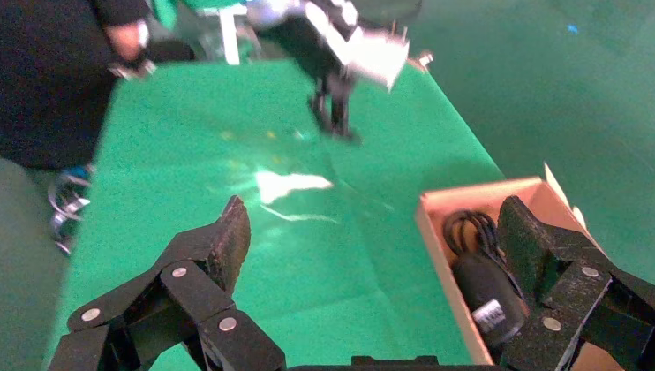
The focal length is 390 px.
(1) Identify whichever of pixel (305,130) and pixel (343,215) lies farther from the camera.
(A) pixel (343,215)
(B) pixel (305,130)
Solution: (B) pixel (305,130)
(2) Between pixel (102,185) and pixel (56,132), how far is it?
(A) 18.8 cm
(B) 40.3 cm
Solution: (B) 40.3 cm
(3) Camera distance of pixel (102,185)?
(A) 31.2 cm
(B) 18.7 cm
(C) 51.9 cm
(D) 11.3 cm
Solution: (C) 51.9 cm
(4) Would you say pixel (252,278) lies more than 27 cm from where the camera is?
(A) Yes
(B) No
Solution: (A) Yes
